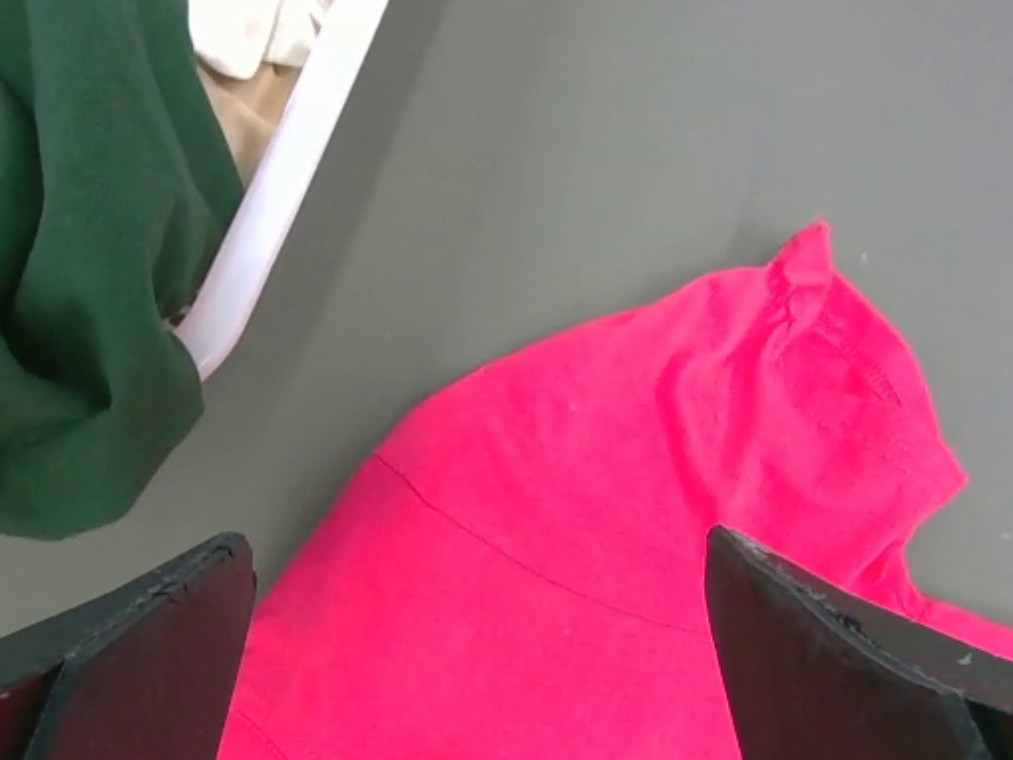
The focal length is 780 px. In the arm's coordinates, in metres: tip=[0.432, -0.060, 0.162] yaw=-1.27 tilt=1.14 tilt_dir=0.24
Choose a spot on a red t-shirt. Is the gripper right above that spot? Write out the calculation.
Red t-shirt: at (480, 733)
Going straight down, the gripper lands at: (434, 605)
Gap right in the picture ≈ 0.017 m
Gap up in the picture ≈ -0.044 m
Picture right, in the arm's axes = (cos(yaw), sin(yaw)) = (cos(-1.27), sin(-1.27)) = (0.296, -0.955)
Picture up, in the arm's axes = (-sin(yaw), cos(yaw)) = (0.955, 0.296)
Move = gap right × picture right + gap up × picture up = 0.017 × (0.296, -0.955) + (-0.044) × (0.955, 0.296) = (-0.037, -0.029) m
New position = tip + move = (0.432, -0.060) + (-0.037, -0.029) = (0.395, -0.089) m
Distance to move = √((-0.037)² + (-0.029)²) = 0.047 m
Lined up (within 0.02 m)? 0.047 ≥ 0.02, so no
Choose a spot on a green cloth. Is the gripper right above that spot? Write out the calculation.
Green cloth: at (32, 190)
Going straight down, the gripper lands at: (434, 605)
Gap right in the picture ≈ -0.097 m
Gap up in the picture ≈ 0.079 m
Picture right, in the arm's axes = (cos(yaw), sin(yaw)) = (cos(-1.27), sin(-1.27)) = (0.296, -0.955)
Picture up, in the arm's axes = (-sin(yaw), cos(yaw)) = (0.955, 0.296)
Move = gap right × picture right + gap up × picture up = -0.097 × (0.296, -0.955) + 0.079 × (0.955, 0.296) = (0.047, 0.116) m
New position = tip + move = (0.432, -0.060) + (0.047, 0.116) = (0.479, 0.056) m
Distance to move = √(0.047² + 0.116²) = 0.125 m
Lined up (within 0.02 m)? 0.125 ≥ 0.02, so no
